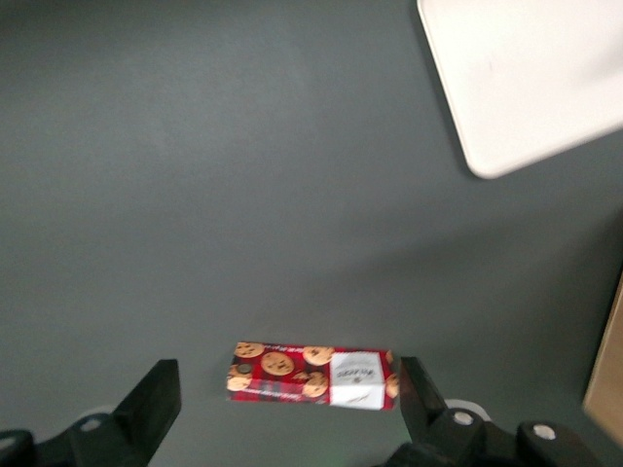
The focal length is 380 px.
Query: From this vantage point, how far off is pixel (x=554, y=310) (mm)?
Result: Somewhere near 578 mm.
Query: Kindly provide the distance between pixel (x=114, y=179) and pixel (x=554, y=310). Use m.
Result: Roughly 0.684 m in a straight line.
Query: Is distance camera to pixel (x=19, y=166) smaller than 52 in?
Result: Yes.
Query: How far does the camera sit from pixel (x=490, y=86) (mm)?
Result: Estimated at 494 mm.
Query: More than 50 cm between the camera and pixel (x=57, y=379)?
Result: Yes.
